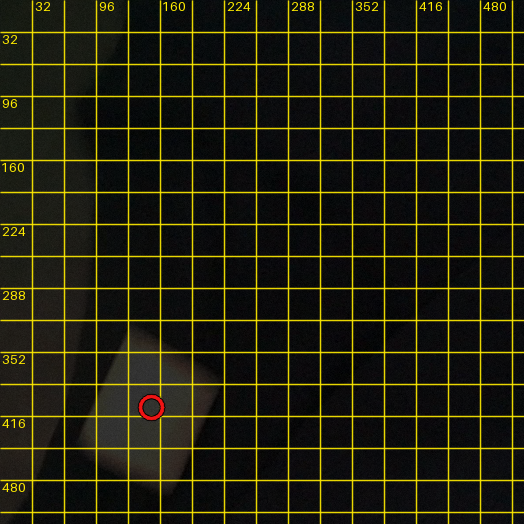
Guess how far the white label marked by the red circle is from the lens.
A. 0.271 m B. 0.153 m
B

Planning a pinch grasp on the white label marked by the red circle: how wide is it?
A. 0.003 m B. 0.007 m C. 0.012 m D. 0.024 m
D

